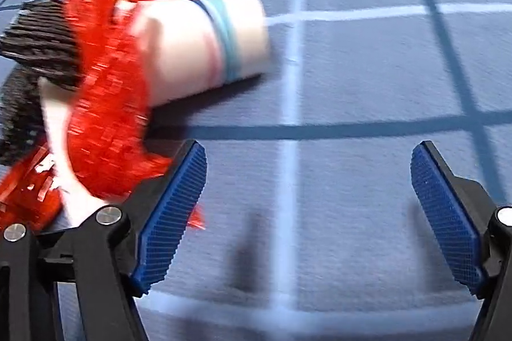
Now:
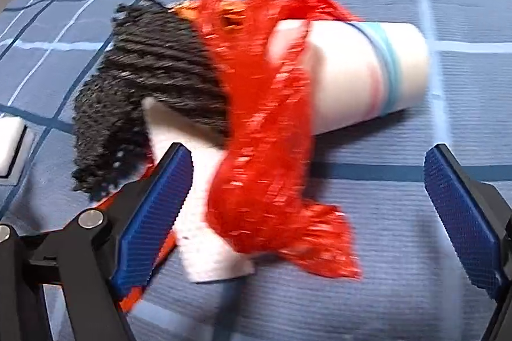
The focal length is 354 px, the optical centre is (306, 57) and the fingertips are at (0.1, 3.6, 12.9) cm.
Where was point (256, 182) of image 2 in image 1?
[91, 129]
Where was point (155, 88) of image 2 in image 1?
[33, 64]
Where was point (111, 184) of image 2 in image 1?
[25, 158]
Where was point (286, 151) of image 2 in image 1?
[118, 105]
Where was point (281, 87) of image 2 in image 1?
[112, 52]
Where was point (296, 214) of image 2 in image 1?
[134, 162]
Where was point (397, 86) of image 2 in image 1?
[234, 53]
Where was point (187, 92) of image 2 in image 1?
[57, 65]
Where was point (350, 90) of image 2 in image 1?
[190, 59]
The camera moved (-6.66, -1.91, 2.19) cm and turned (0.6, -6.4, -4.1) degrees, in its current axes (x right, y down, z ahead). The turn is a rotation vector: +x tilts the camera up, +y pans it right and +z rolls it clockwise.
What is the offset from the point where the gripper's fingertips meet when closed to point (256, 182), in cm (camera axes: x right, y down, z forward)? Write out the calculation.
Same point in image 1: (91, 129)
Lens distortion: too large to triangulate
Estimated depth ~ 12.9 cm
Right of the camera ~ -1.9 cm
Down from the camera ~ 4.8 cm
From the fingertips = (right, down, depth) - fingertips = (-1.9, 4.8, 12.9) - (0.1, 3.6, 12.9) = (-2.0, 1.2, 0.0) cm
Would the fingertips close on that exact spot? maybe
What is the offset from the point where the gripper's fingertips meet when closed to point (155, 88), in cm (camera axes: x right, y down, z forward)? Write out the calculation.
Same point in image 1: (33, 64)
Lens distortion: too large to triangulate
Estimated depth ~ 15.3 cm
Right of the camera ~ -7.0 cm
Down from the camera ~ 1.5 cm
From the fingertips = (right, down, depth) - fingertips = (-7.0, 1.5, 15.3) - (0.1, 3.6, 12.9) = (-7.1, -2.1, 2.4) cm
Would the fingertips close on that exact spot? no
